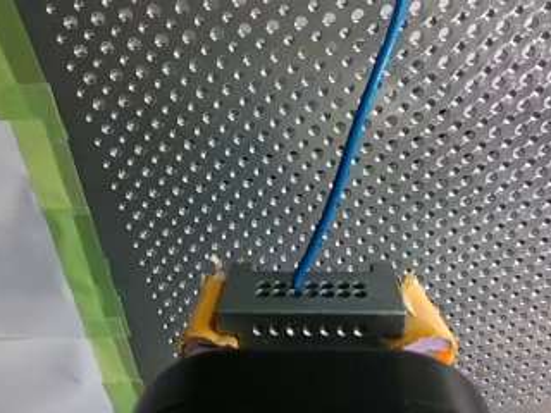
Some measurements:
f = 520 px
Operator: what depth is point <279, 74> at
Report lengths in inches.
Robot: About 15.3 in
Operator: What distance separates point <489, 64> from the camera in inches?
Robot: About 14.8 in
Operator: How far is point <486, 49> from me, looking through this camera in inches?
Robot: About 14.6 in
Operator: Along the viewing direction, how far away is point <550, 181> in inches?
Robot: About 16.6 in
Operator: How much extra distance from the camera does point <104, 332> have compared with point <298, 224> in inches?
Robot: About 3.1 in
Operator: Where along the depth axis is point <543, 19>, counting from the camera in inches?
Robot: About 14.1 in
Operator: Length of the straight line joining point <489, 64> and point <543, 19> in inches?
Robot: About 1.7 in
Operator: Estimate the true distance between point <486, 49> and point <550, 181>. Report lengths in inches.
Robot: About 5.1 in
